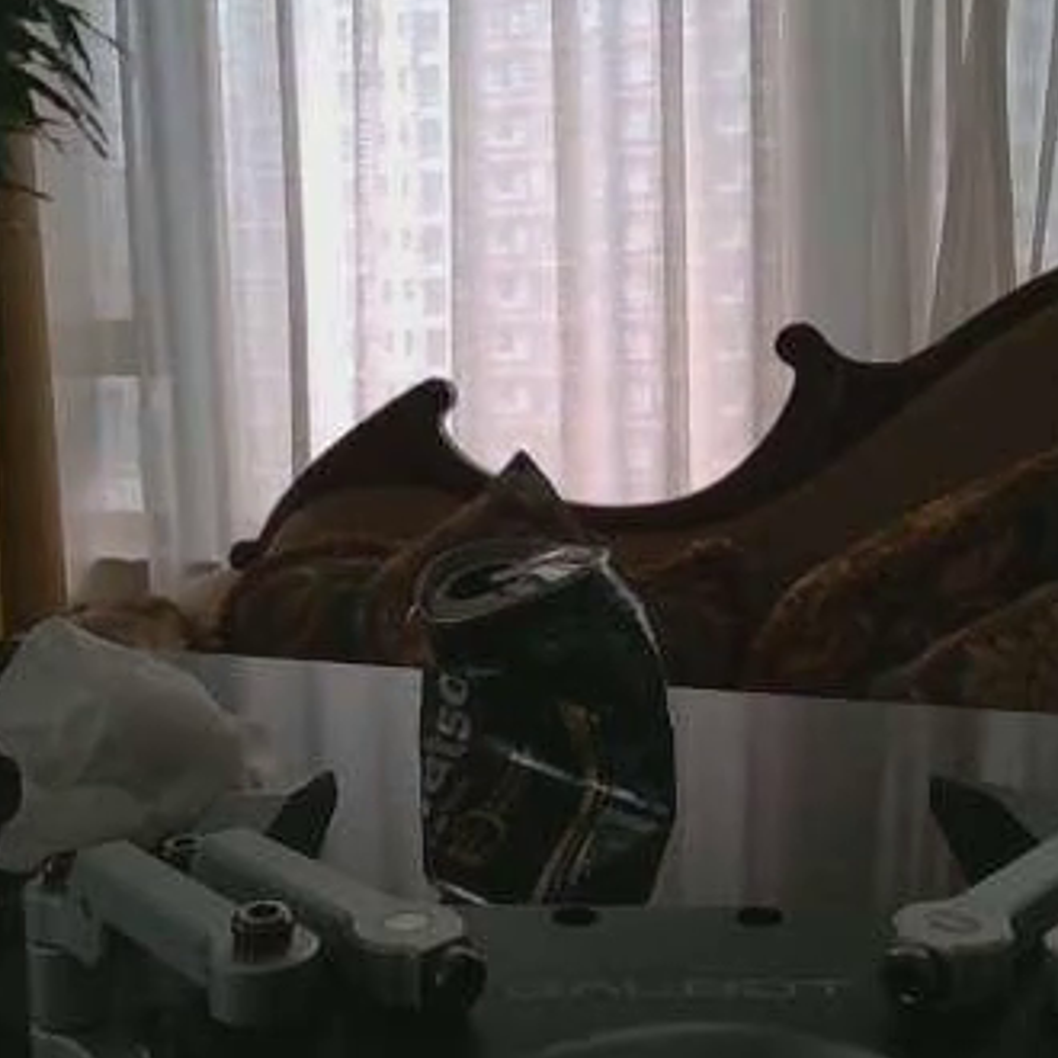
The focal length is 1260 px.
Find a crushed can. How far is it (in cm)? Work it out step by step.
Location: (543, 722)
Edge pixels: (422, 726), (669, 717)
Apparent size = sqrt((669 - 422)^2 + (726 - 717)^2) = 247 px
Real size ≈ 6.5 cm
Depth = focal length * real size / apparent size = 1260 * 6.5 / 247 = 33.2 cm
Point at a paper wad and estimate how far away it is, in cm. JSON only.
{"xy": [113, 735], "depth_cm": 36.0}
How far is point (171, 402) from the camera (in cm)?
267.4
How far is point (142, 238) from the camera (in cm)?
266.5
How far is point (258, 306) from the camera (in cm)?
260.3
